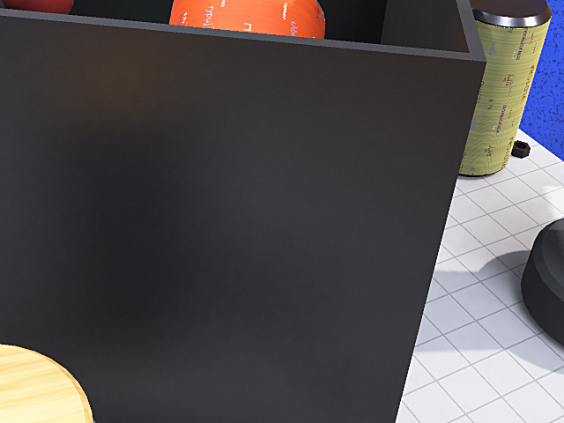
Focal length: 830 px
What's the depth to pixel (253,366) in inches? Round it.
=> 13 inches
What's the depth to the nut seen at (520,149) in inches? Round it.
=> 24 inches
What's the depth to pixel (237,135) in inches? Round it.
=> 11 inches
